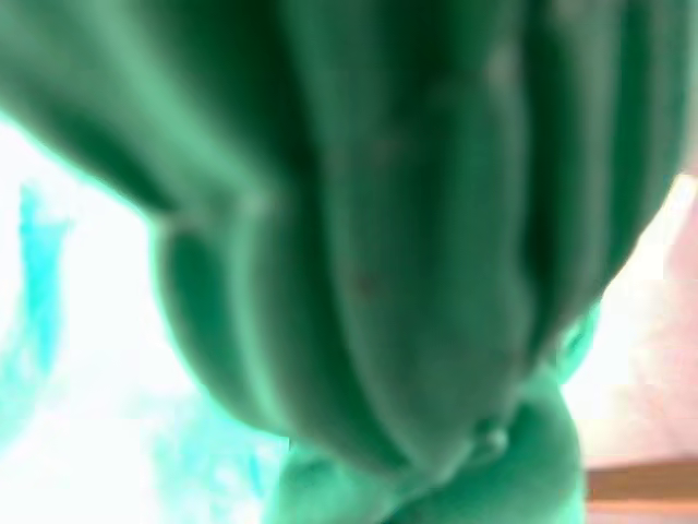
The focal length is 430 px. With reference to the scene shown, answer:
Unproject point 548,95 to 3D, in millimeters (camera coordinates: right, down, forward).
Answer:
(30, -25, 64)

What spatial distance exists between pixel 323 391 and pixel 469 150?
0.125 ft

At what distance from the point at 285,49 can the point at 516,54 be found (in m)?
0.033

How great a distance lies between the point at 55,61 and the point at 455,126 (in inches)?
2.01

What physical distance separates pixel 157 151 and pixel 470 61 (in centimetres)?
4.4

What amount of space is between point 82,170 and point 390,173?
43mm

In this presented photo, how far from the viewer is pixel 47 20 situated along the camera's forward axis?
5.1cm

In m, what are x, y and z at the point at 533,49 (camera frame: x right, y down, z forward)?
(0.027, -0.030, 0.061)

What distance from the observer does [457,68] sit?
0.059m

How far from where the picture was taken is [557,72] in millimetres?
63

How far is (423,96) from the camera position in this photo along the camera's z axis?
55 millimetres

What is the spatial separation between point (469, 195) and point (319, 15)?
0.029m

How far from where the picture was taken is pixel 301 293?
0.180 ft

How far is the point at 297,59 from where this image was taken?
5.0 centimetres

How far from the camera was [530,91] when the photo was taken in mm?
62

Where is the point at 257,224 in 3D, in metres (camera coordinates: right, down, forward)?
(-0.011, -0.005, 0.054)

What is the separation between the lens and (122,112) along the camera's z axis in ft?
0.174

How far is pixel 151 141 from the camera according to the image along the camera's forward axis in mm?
53
